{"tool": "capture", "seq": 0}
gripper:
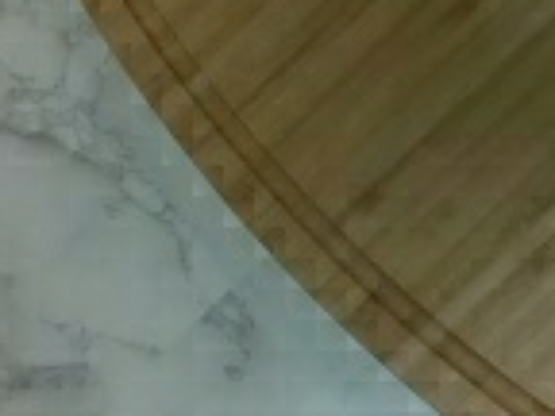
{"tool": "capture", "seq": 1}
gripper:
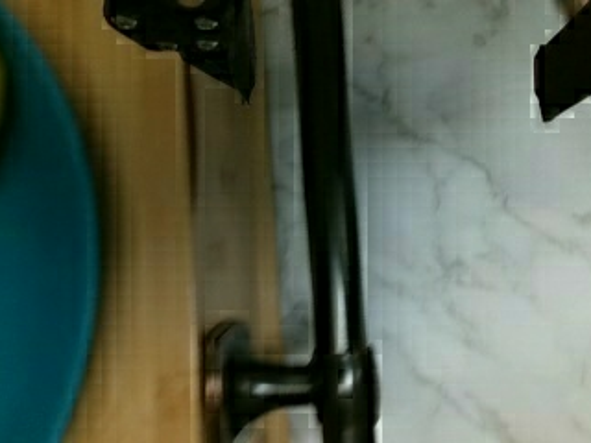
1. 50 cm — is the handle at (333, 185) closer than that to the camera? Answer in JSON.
{"value": true}
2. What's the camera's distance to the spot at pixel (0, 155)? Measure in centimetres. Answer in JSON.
{"value_cm": 20.3}
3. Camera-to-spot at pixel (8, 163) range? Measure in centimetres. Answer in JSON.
{"value_cm": 20.2}
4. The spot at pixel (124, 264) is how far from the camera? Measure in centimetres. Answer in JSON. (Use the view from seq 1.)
{"value_cm": 19.7}
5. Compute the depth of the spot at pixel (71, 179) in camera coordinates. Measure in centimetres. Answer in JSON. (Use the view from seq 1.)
{"value_cm": 18.3}
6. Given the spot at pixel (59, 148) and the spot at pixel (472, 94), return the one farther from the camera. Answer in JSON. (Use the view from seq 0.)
{"value": "spot at pixel (59, 148)"}
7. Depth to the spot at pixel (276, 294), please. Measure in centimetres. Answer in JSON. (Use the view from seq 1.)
{"value_cm": 30.9}
